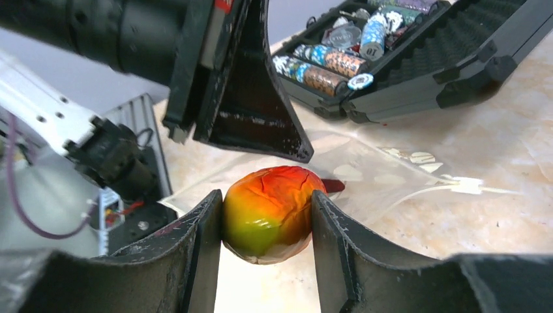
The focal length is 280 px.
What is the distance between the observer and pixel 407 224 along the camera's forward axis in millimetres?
350

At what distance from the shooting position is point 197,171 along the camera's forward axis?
50.0 cm

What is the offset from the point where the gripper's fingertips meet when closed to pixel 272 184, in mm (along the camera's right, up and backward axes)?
(2, 8, 18)

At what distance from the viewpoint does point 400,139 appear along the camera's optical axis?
0.43 meters

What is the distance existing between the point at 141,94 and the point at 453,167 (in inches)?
26.95

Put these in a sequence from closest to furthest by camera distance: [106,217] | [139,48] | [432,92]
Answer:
[139,48]
[432,92]
[106,217]

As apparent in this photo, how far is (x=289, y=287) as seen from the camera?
34.1 cm

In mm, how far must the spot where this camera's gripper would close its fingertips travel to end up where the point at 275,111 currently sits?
64

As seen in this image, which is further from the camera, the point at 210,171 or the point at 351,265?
the point at 210,171

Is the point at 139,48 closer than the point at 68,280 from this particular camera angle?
No

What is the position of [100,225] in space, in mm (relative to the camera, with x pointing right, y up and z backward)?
(-302, -114, -477)

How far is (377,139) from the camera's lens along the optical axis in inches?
17.33

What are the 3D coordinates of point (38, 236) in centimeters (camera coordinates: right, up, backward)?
(-42.8, -14.0, -49.9)

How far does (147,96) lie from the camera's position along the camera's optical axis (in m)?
0.69

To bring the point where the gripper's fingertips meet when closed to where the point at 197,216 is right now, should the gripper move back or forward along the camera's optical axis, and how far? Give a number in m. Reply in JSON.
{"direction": "back", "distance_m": 0.044}

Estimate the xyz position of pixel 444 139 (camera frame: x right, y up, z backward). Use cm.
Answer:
(24.5, 2.8, -40.9)

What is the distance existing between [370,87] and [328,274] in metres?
0.39

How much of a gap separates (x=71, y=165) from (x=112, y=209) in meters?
0.21

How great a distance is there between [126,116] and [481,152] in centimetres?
69.7

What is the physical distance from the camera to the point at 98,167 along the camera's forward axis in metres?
0.38

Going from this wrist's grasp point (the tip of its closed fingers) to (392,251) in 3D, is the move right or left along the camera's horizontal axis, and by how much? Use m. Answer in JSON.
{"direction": "right", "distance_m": 0.035}

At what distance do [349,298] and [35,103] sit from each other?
0.43 meters

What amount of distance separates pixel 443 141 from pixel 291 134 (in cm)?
31.2

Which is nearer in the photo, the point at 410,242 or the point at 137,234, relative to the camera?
the point at 410,242

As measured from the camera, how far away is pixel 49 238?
48.9cm

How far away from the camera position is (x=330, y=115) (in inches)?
18.20

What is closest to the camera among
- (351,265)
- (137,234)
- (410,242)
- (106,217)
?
(351,265)
